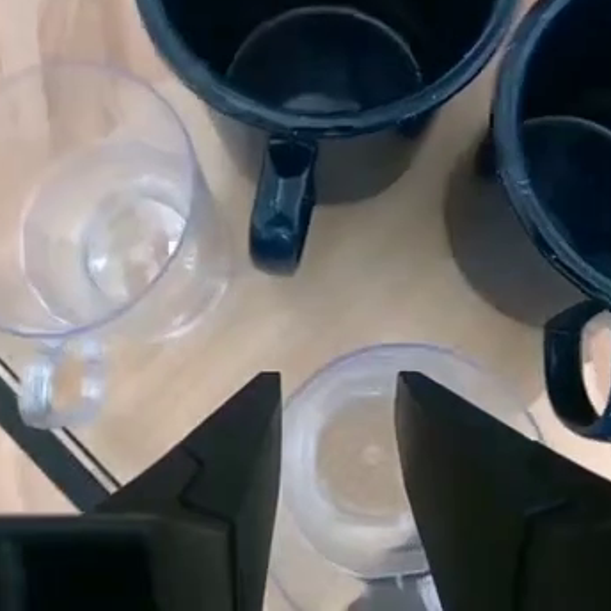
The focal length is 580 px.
(1) Say which of the mug @ (322, 57) and the white handle @ (54, 409) is closer to the gripper's fingertips.
Solution: white handle
